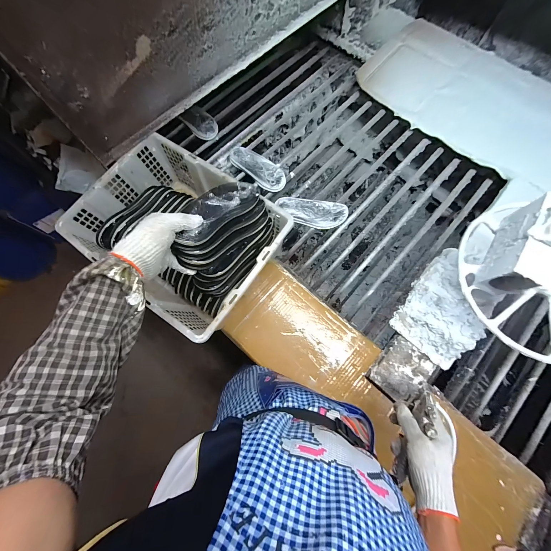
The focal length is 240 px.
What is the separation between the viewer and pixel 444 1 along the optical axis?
1.216m

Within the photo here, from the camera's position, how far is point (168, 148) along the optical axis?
2.110 feet

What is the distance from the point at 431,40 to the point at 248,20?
727 millimetres

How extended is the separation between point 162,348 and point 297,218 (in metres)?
1.119

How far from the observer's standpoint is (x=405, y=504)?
0.921 ft

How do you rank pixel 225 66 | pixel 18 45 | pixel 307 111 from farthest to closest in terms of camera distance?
pixel 307 111
pixel 225 66
pixel 18 45

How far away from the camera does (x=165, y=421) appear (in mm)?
1346

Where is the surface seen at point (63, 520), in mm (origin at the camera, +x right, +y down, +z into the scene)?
(-171, 197, 190)

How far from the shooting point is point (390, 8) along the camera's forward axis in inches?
39.63

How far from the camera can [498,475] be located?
1.746 ft

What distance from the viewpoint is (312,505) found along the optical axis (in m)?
0.221

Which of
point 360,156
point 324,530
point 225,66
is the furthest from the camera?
point 360,156

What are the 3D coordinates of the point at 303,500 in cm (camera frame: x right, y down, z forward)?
(2.6, 21.1, 22.2)

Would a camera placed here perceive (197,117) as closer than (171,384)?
Yes

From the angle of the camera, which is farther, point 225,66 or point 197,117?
point 197,117

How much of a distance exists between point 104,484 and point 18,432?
1.435m

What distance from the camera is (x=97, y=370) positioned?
0.299 m

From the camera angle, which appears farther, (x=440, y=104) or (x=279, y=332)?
(x=440, y=104)

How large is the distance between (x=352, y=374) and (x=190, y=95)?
2.887ft

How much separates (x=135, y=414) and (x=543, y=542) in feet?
5.187

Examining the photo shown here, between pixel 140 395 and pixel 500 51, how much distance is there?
259.1 cm

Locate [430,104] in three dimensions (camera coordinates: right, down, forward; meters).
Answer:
(0.571, -0.631, 0.872)

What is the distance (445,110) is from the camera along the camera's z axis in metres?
0.869
